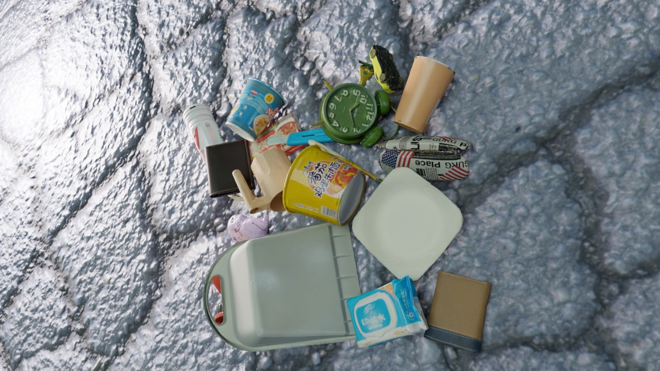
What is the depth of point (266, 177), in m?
0.907
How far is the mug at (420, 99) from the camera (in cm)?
85.6
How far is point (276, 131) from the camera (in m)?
1.006
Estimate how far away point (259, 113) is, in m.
0.951
